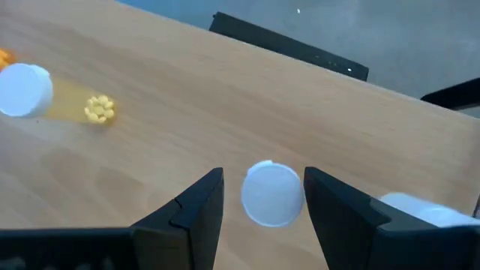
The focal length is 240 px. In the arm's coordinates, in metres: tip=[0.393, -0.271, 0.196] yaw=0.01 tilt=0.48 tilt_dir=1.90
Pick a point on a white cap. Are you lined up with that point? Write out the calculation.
White cap: at (272, 188)
Spot straight below the gripper: (268, 176)
Offset right in the image ≈ 0.003 m
Offset up in the image ≈ -0.003 m
Image right, in the arm's axes = (cos(yaw), sin(yaw)) = (cos(0.01), sin(0.01)) = (1.000, 0.010)
Image up, in the arm's axes = (-sin(yaw), cos(yaw)) = (-0.010, 1.000)
Move = offset right · image right + offset up · image up = 0.003 · (1.000, 0.010) + (-0.003) · (-0.010, 1.000) = (0.003, -0.003) m
Target = tip + move = (0.393, -0.271) + (0.003, -0.003) = (0.396, -0.274) m
Length of the move = √(0.003² + (-0.003)²) = 0.004 m
Lined up (within 0.02 m)? 0.004 < 0.02, so yes
